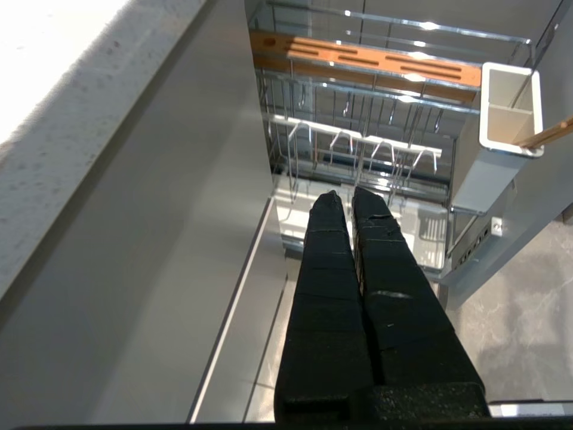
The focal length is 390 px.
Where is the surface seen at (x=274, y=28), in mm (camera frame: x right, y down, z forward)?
(-20, -289, 612)

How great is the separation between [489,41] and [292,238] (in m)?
0.507

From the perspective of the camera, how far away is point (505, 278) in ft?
2.934

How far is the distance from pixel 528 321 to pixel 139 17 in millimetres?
961

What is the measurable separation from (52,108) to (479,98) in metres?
0.503

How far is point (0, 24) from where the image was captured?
163mm

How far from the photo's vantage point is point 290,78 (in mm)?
579

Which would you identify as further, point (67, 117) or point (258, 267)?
point (258, 267)

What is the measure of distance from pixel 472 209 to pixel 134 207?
1.661ft

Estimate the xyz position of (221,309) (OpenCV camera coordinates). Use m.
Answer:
(-0.080, 0.116, 0.483)

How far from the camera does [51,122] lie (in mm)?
151

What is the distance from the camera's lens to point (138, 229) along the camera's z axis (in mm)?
263

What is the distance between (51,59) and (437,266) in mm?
763

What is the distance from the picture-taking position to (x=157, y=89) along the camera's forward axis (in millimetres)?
248

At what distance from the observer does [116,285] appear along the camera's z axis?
0.250 metres

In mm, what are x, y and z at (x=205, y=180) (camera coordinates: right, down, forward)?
(-72, -31, 354)

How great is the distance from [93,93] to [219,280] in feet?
1.012

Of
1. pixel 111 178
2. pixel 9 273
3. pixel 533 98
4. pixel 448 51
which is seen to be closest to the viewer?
pixel 9 273

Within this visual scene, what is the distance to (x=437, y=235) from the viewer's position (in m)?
0.817

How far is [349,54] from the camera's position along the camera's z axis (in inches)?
21.79

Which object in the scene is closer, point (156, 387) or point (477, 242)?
point (156, 387)

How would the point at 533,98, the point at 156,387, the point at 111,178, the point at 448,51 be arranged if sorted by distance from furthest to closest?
the point at 448,51 → the point at 533,98 → the point at 156,387 → the point at 111,178

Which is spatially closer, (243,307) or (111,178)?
(111,178)
